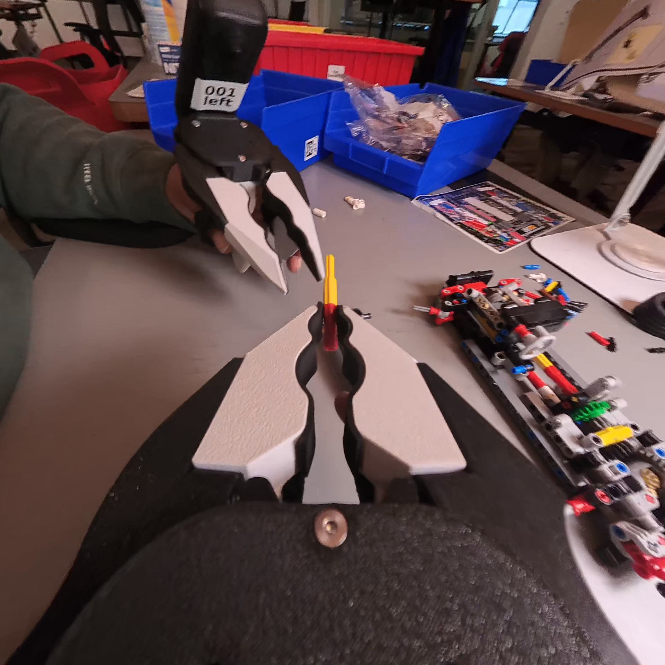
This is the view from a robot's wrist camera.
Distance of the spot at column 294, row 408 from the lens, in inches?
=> 3.0 in
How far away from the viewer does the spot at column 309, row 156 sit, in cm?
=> 48.6 cm
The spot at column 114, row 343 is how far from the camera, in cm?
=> 22.5 cm
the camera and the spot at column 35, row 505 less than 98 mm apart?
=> no
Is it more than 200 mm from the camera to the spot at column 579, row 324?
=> yes
